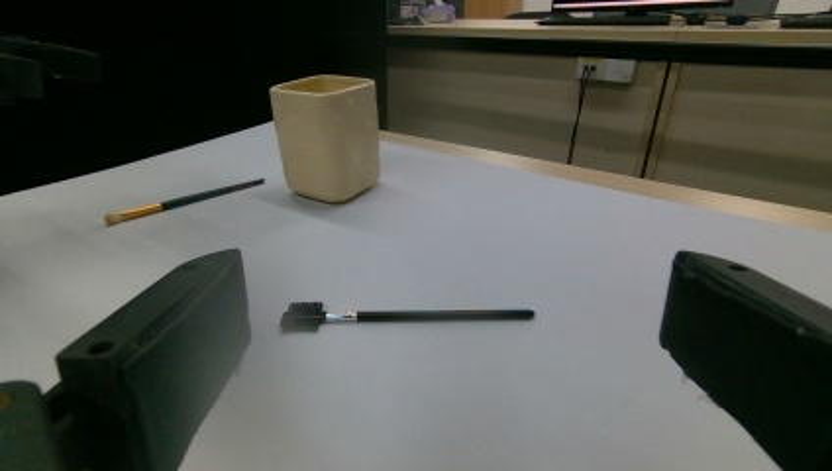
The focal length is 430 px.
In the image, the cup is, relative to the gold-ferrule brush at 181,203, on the right.
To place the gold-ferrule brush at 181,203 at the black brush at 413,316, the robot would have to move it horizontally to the right in the image.
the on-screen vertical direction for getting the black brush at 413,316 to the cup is up
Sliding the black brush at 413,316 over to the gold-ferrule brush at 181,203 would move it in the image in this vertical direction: up.
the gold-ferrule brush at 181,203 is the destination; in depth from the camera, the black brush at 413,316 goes farther
